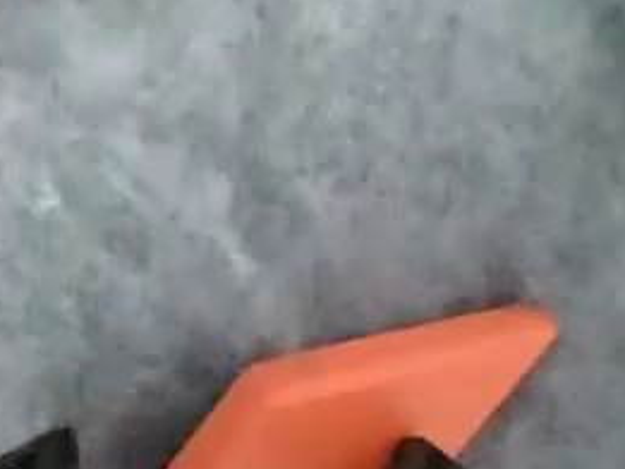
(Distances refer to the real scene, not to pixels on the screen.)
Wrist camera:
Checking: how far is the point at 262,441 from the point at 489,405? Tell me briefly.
Estimated: 3 centimeters.

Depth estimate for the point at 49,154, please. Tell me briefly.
About 11 centimeters.

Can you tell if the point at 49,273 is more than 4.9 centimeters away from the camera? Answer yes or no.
yes

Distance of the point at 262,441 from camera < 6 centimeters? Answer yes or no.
no

